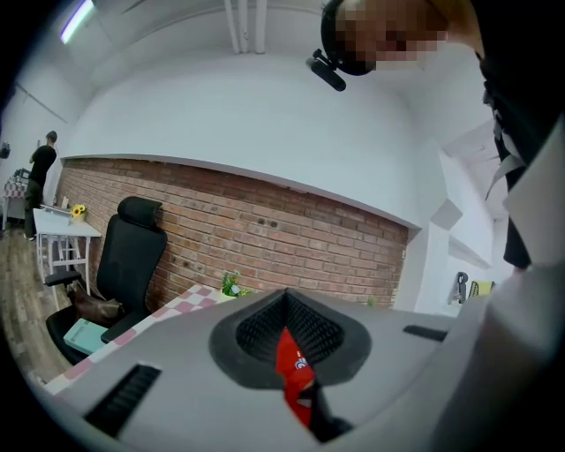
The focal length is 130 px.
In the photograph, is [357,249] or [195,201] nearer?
[195,201]

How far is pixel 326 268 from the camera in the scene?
2.515 ft

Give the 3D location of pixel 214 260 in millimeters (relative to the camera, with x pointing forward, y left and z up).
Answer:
(698, 397, -205)

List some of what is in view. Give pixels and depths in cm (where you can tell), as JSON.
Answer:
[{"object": "brick wall", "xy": [265, 234], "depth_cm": 74.4}, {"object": "chair", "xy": [129, 255]}]

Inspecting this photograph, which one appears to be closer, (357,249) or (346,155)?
(346,155)

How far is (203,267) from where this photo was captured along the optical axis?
686mm

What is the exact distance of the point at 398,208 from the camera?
2.333 ft

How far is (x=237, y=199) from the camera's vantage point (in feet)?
2.434

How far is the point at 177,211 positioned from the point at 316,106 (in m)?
1.136

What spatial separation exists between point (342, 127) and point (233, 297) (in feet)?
3.765

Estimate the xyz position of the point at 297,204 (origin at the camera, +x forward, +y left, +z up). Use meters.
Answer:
(0.779, -0.086, 0.124)

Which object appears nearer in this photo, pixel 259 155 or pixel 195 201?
pixel 259 155

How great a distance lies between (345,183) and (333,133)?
336 millimetres

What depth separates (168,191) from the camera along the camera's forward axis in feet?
2.273

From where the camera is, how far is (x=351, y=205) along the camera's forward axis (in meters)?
0.752

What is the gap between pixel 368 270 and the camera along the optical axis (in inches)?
31.40

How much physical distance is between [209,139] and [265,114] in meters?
0.358

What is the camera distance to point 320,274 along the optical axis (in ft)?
2.493
